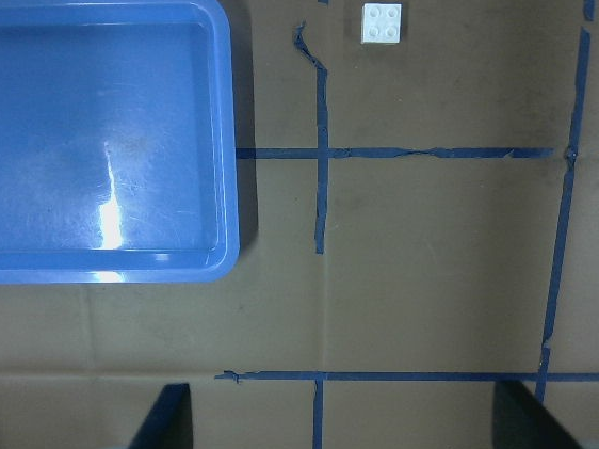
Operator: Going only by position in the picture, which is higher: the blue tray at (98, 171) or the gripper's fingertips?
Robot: The blue tray at (98, 171) is higher in the picture.
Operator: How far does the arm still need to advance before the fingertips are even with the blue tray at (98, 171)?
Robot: Still 33.2 centimetres.
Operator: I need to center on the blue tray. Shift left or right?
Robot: Left, I think.
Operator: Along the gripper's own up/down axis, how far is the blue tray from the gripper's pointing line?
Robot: Offset is 6.3 centimetres up.
